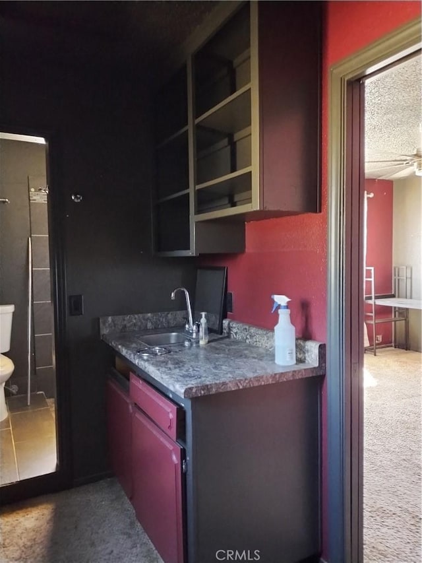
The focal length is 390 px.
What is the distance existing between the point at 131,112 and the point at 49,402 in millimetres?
2613

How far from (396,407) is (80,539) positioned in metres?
2.73

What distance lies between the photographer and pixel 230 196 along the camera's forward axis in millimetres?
1990

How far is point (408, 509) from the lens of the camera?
2061mm

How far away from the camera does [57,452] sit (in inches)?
88.7

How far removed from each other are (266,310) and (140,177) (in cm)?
114

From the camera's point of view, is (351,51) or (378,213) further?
(378,213)

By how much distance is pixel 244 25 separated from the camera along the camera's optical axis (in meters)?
1.58

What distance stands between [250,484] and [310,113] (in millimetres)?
1472

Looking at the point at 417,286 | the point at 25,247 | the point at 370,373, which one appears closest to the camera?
the point at 25,247

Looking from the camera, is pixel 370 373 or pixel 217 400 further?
pixel 370 373

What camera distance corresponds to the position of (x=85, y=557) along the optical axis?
1.71 metres

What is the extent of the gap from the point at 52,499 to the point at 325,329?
1.75 meters

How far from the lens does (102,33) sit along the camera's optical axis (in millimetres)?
1812

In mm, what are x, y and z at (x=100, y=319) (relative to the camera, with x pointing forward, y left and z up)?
(2299, 646, -224)

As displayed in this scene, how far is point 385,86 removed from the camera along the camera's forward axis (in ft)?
8.12

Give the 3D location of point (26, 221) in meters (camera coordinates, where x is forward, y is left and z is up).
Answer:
(3.66, 1.72, 0.56)

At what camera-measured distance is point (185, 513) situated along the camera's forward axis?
1.41 m

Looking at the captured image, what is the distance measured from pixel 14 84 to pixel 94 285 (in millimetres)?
1141

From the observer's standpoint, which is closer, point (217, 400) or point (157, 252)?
point (217, 400)

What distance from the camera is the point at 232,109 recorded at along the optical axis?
1.71 meters

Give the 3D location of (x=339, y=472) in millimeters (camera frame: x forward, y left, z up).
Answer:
(1541, -505, -747)

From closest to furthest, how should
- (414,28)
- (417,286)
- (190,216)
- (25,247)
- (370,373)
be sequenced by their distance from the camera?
(414,28) < (190,216) < (25,247) < (370,373) < (417,286)
